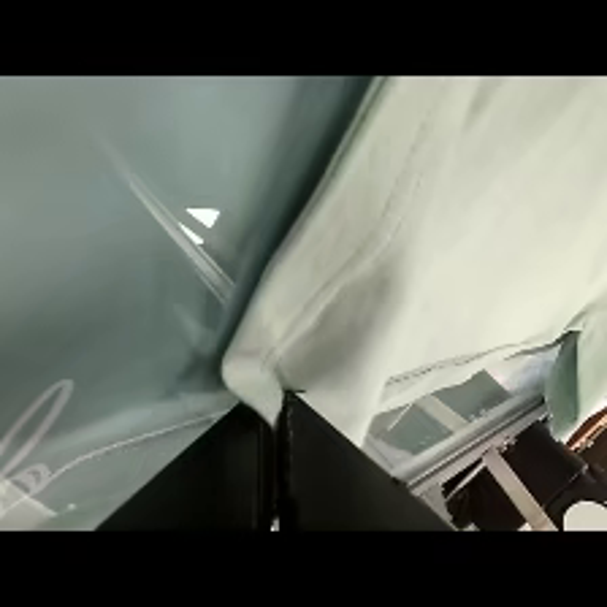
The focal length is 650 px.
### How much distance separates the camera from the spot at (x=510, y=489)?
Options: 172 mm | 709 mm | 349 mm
709 mm

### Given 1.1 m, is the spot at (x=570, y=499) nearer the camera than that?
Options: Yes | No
Yes

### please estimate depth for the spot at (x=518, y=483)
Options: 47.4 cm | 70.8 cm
70.8 cm

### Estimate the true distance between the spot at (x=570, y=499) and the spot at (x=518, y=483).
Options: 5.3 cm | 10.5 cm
5.3 cm

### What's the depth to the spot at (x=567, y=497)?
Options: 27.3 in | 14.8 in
27.3 in

